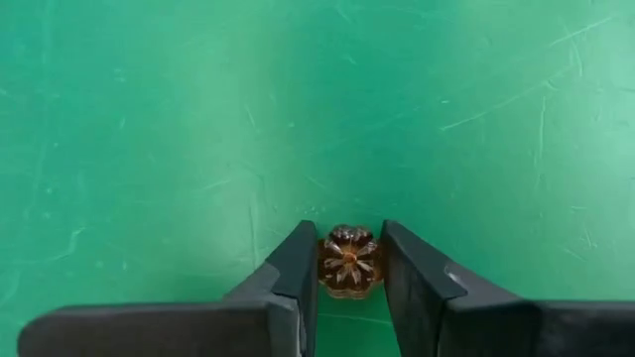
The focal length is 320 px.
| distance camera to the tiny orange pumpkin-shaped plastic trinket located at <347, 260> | 0.084 m. |
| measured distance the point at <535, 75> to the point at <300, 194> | 0.075 m. |
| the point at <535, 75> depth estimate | 0.091 m. |
